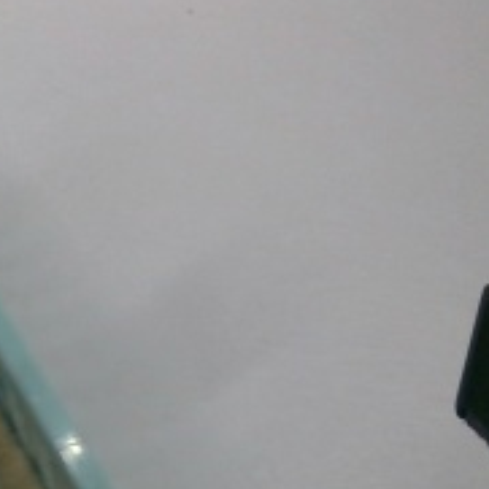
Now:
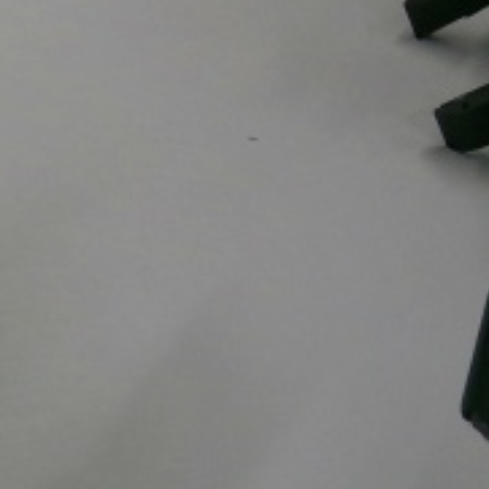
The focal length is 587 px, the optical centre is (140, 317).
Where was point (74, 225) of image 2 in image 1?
[487, 239]
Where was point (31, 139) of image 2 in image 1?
[446, 153]
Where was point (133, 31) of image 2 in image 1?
out of view
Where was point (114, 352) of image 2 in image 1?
out of view
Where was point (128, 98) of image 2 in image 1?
out of view
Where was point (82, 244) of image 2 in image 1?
out of view
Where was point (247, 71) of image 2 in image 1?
out of view
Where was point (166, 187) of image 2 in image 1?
out of view
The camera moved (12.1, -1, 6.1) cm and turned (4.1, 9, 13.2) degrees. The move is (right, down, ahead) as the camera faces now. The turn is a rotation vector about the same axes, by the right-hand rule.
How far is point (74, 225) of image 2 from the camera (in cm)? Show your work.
Same point in image 1: (487, 239)
Lens distortion: small
Corrected for the turn = (487, 239) rotated by (-4.1, -9, -13.2) degrees = (351, 225)
Shift in x = 351 - 74 = 277 px
Pixels from centre = 351 - 140 = 211 px
Depth = (focal length · move right - pixels from centre · move ahead) / shift = (587 · 12.1 - 211 · 6.1) / 277 = (7102.7 - 1287.1) / 277 = 5815.6 / 277 = 21.0 cm
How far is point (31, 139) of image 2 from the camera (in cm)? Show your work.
Same point in image 1: (446, 153)
Lens distortion: small
Corrected for the turn = (446, 153) rotated by (-4.1, -9, -13.2) degrees = (297, 156)
Shift in x = 297 - 31 = 266 px
Pixels from centre = 297 - 140 = 157 px
Depth = (focal length · move right - pixels from centre · move ahead) / shift = (587 · 12.1 - 157 · 6.1) / 266 = (7102.7 - 957.7) / 266 = 6145 / 266 = 23.1 cm
